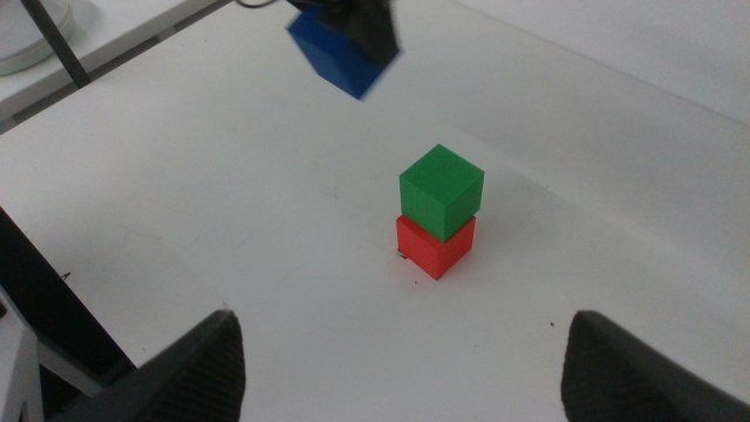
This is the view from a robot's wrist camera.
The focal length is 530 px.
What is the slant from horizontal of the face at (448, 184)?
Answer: around 1 deg
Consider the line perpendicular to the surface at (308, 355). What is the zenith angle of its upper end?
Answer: around 0 deg
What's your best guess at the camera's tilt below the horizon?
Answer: around 52 deg
